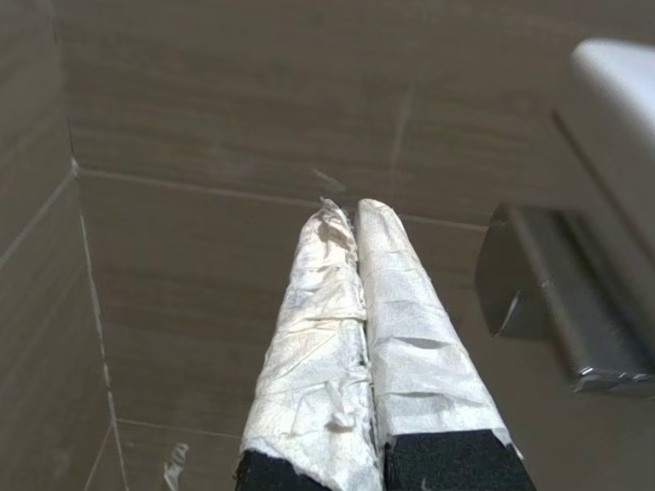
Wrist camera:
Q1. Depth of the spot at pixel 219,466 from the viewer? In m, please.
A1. About 0.751 m

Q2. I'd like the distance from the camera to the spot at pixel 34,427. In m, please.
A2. About 0.461 m

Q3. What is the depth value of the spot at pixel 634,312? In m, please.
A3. About 0.194 m

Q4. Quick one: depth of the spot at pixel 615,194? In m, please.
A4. About 0.212 m

